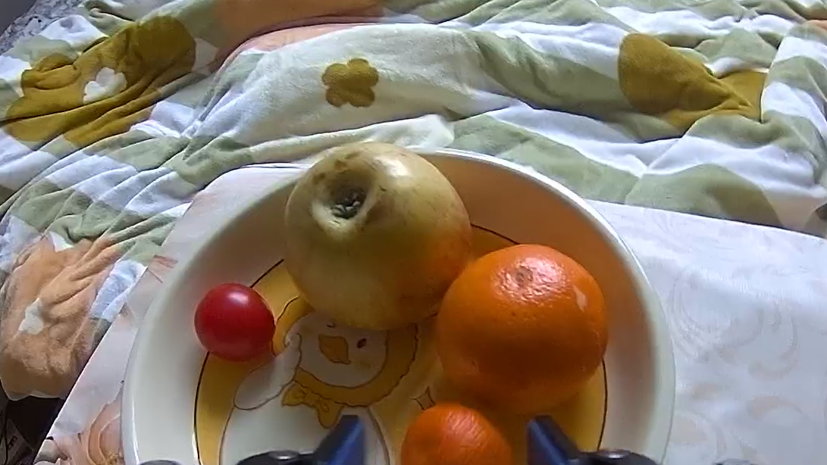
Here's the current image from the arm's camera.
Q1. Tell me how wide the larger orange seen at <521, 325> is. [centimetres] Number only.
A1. 5.4

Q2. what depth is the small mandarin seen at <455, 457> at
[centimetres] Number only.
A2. 15.8

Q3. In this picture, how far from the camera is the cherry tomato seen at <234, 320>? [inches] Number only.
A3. 8.1

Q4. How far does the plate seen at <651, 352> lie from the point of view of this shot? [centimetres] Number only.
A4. 17.5

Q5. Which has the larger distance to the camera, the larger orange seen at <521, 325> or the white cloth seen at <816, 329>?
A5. white cloth

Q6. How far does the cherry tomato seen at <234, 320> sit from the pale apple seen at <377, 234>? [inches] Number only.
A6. 2.7

